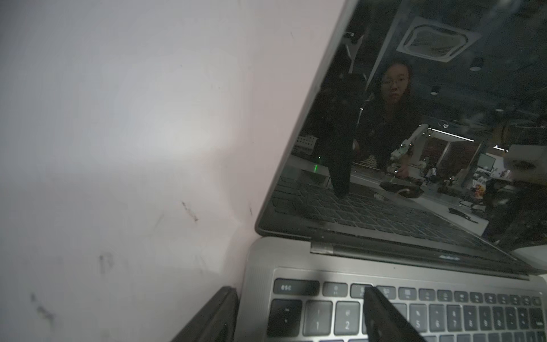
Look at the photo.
The distance from the gripper fingertips to the laptop is what?
approx. 0.8 inches
